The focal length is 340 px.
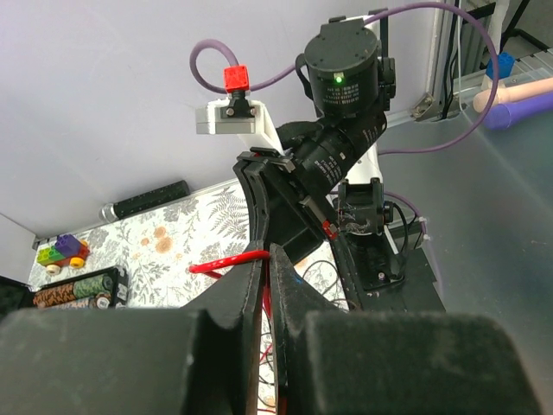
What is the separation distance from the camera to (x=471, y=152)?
26.07 inches

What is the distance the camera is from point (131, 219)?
32.03 inches

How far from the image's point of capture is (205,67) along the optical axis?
610mm

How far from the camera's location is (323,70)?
0.259 meters

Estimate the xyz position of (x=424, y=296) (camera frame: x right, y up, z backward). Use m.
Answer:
(0.245, -0.135, -0.531)

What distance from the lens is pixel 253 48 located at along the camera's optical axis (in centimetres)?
59.9

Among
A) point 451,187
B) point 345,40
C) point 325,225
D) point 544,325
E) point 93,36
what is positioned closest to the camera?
point 345,40

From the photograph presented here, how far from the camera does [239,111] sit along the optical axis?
0.259 m

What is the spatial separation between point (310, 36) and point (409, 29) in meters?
0.188

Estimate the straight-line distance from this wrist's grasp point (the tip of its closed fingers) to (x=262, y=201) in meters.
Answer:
0.145

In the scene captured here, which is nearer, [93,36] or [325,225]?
[325,225]

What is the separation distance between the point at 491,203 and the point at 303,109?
0.399m

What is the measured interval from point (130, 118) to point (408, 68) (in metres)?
0.567

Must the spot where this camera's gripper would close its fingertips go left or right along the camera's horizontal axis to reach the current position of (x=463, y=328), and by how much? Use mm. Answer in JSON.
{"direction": "right", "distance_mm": 20}

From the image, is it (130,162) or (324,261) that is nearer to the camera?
(324,261)

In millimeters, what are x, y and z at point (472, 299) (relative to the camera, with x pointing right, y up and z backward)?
(308, -135, -510)

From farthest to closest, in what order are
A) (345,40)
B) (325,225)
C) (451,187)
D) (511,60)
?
(511,60), (451,187), (325,225), (345,40)

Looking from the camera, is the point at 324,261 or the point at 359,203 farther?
the point at 324,261

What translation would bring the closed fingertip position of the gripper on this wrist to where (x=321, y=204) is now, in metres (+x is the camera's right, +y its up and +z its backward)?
(0.047, 0.023, -0.150)

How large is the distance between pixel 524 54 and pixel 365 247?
6.275 feet

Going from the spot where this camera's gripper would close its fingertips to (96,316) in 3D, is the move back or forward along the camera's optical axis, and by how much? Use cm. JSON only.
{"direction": "back", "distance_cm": 11.6}

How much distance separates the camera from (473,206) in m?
0.596

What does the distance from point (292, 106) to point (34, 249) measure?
743 millimetres

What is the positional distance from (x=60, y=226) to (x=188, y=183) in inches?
14.27

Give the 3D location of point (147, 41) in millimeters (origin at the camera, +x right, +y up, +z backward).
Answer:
(-203, 279, -556)

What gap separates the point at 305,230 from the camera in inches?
12.33

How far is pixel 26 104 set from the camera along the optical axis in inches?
23.73
